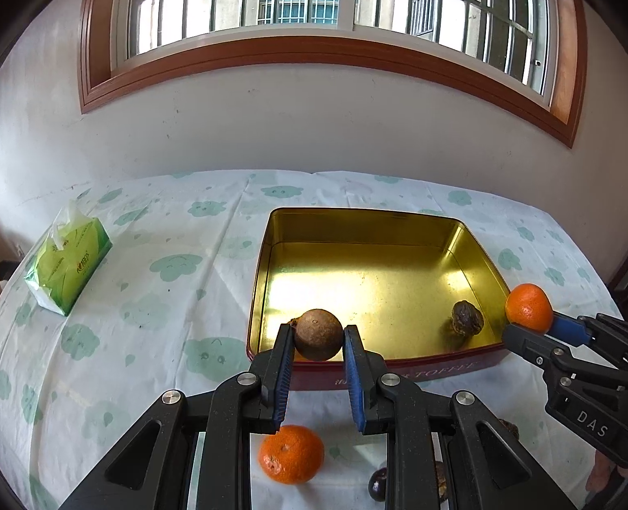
What's the depth to the gold tin near (369, 219)?
28.1 cm.

What's the depth to pixel (325, 74)?
44.0 cm.

What's the depth to the mandarin near (292, 454)?
11.0 cm.

What's the depth to the brown fruit near (318, 333)?
10.7 cm.

